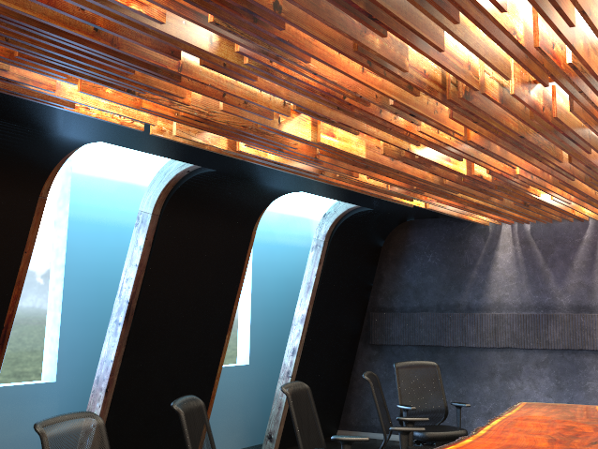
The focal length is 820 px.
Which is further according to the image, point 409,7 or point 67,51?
point 67,51

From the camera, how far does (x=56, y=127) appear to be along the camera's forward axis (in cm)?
604

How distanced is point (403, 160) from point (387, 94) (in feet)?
6.69

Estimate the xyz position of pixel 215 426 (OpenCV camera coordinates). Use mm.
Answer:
(-1030, 2495, 10632)

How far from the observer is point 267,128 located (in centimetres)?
545

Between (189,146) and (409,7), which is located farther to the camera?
(189,146)

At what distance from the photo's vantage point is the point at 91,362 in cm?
889

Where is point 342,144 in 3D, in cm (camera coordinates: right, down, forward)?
(32, -59, 603)

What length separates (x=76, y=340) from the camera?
28.6 ft

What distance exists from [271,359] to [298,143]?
612cm

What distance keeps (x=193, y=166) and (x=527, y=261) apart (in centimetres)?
527

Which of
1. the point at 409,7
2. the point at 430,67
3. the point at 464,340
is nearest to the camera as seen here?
the point at 409,7

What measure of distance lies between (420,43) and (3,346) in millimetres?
4734

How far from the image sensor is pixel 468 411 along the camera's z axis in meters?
11.3

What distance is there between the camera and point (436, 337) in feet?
37.9

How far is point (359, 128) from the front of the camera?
5.35 m

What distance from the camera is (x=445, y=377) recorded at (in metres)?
11.5

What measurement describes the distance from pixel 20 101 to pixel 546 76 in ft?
10.7

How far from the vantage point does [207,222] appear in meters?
8.65

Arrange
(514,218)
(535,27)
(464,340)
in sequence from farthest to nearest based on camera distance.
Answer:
1. (464,340)
2. (514,218)
3. (535,27)

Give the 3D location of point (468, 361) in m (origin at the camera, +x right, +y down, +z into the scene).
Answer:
(2.31, 1.85, 11.32)

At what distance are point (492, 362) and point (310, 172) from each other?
209 inches

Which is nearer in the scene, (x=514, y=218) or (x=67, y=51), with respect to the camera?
(x=67, y=51)
